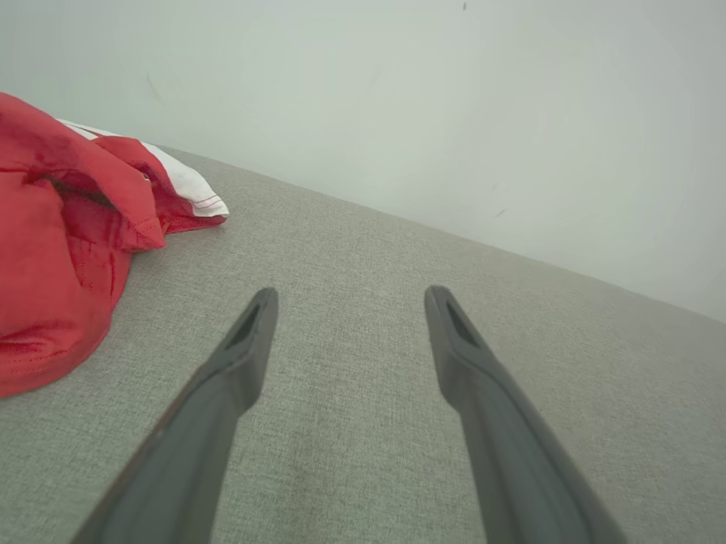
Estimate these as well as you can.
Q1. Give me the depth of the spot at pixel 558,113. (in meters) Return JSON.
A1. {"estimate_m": 0.56}

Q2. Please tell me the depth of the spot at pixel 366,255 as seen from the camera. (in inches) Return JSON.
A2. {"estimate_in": 14}

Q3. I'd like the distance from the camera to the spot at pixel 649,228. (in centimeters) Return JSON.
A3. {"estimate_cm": 64}

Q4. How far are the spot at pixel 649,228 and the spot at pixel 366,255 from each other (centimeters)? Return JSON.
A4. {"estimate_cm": 57}

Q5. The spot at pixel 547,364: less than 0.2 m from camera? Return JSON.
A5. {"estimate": false}

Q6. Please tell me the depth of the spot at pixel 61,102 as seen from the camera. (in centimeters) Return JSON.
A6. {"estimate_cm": 56}

